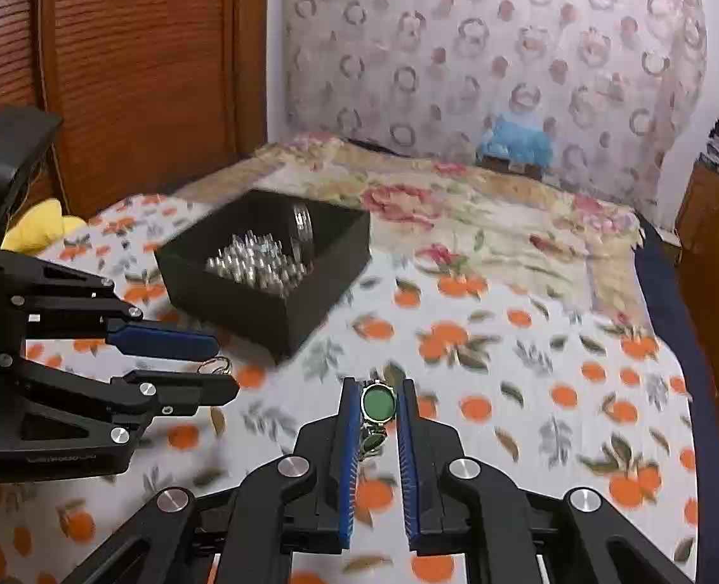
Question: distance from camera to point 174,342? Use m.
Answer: 0.182m.

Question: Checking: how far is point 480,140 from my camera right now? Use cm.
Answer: 191.7cm.

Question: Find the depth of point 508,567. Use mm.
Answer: 50mm.

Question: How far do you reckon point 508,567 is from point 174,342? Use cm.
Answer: 17.8cm.

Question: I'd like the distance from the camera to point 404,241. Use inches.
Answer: 37.1in.

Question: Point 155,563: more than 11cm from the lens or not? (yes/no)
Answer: No.

